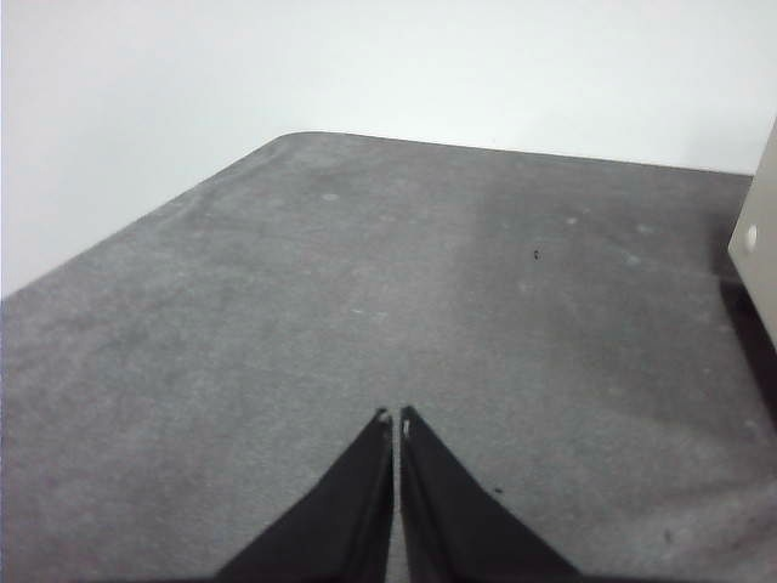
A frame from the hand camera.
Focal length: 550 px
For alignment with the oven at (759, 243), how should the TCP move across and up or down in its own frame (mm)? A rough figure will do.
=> 230 mm right; 24 mm down.
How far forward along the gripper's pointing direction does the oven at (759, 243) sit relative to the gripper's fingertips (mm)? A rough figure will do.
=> Approx. 237 mm.
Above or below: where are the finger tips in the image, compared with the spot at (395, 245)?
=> Below.
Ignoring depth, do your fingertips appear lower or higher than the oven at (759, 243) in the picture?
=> Lower.
